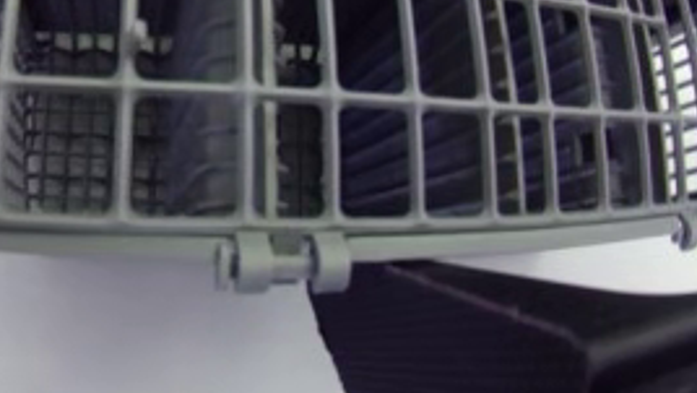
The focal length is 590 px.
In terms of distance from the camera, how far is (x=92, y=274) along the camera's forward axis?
0.180 meters

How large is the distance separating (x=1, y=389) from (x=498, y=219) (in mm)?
164

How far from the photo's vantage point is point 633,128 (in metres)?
0.114

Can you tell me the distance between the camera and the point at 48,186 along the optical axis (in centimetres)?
17.4

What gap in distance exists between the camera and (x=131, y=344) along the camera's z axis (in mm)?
183

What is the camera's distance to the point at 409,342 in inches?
3.22

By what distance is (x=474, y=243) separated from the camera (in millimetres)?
91

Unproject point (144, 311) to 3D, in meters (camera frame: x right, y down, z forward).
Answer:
(-0.066, 0.039, 0.186)

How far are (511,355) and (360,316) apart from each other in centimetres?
3.9

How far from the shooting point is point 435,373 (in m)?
0.076

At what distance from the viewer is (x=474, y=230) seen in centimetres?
9.7

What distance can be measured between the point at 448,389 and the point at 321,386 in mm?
143

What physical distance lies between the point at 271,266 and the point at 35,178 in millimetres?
133

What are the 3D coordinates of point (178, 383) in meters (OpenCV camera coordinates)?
(-0.053, 0.065, 0.188)

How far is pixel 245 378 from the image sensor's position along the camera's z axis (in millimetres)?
197

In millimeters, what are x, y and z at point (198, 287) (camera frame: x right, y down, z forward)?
(-49, 31, 194)
